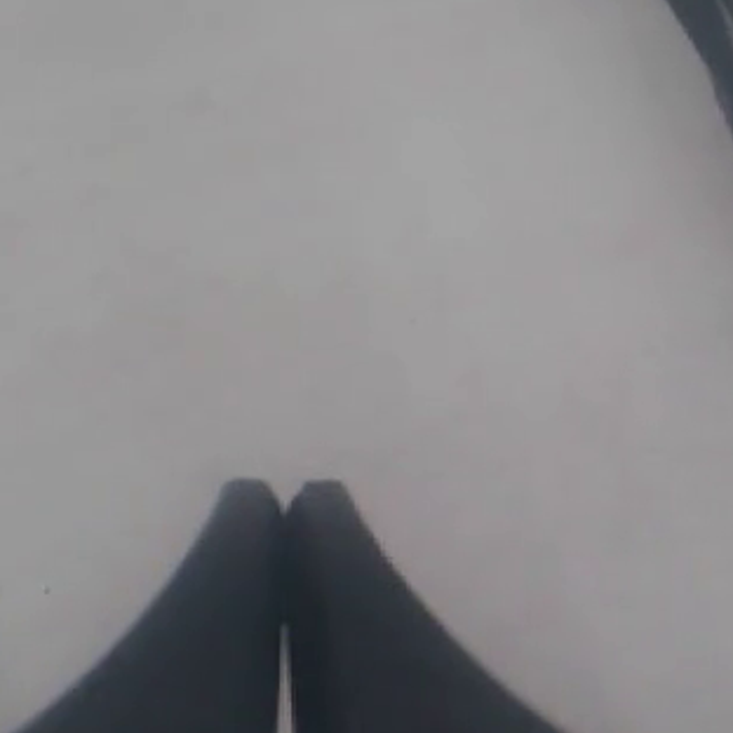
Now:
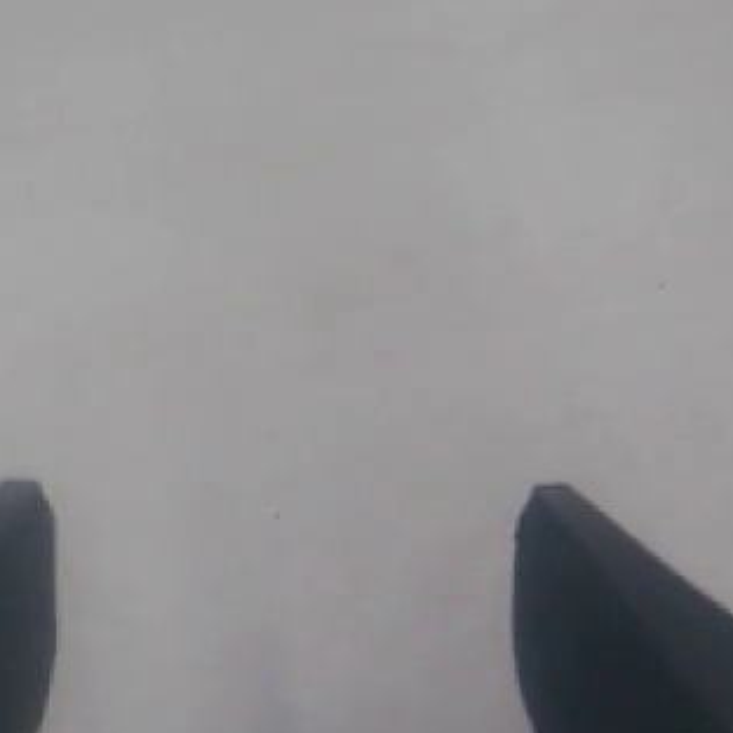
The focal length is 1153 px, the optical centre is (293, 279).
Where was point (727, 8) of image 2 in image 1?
[480, 48]
